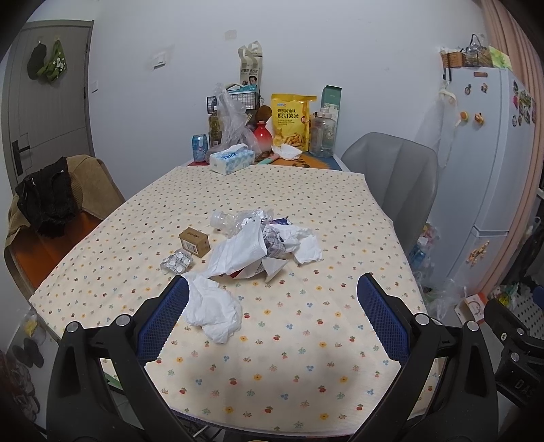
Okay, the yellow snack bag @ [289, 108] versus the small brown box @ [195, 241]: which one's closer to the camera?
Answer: The small brown box
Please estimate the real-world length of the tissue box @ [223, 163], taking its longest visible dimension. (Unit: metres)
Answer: 0.159 metres
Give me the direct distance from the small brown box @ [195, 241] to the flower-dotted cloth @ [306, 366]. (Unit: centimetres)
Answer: 24.0 centimetres
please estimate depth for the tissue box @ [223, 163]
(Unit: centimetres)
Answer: 64.3 centimetres
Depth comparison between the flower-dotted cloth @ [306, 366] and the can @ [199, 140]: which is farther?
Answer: The can
